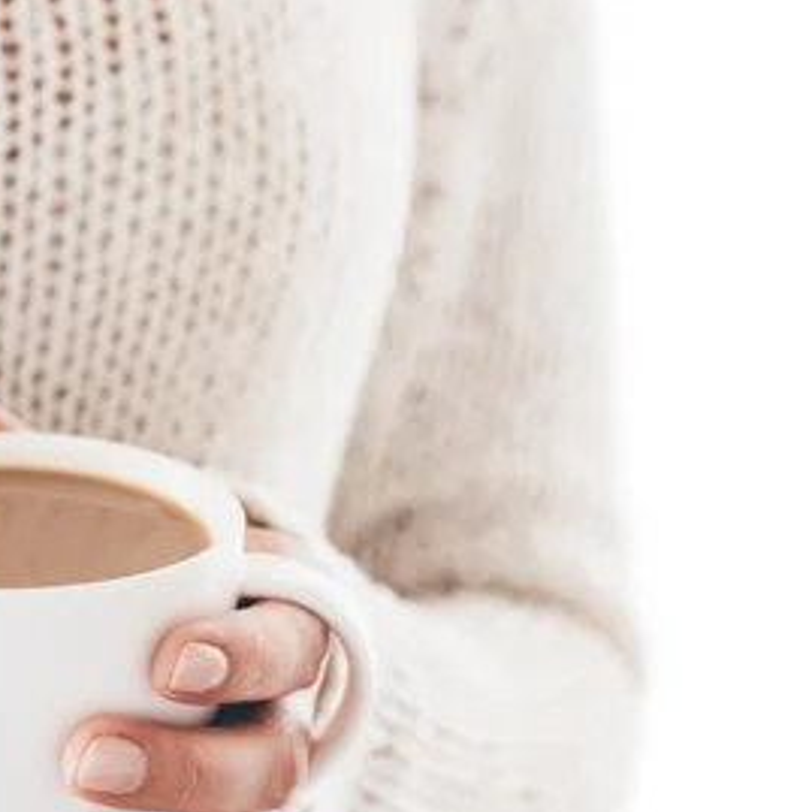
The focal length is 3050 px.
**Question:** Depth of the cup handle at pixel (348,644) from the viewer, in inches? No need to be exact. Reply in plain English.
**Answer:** In camera coordinates, the cup handle at pixel (348,644) has a depth of 25 inches.

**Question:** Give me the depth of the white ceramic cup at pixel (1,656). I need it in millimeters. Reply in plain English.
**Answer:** Measured from the camera, the white ceramic cup at pixel (1,656) is 574 millimeters away.

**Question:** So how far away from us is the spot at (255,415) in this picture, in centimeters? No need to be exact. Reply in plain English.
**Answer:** The camera sees the spot at (255,415) at a depth of 80 centimeters.

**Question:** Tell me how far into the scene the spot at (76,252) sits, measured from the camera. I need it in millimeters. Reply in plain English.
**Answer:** The spot at (76,252) lies at roughly 761 millimeters from the camera.

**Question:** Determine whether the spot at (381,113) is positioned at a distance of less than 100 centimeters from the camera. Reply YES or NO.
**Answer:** YES

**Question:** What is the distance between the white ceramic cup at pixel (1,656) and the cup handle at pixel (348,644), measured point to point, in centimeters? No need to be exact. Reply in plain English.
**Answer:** Straight-line distance, the white ceramic cup at pixel (1,656) to the cup handle at pixel (348,644): 8 centimeters.

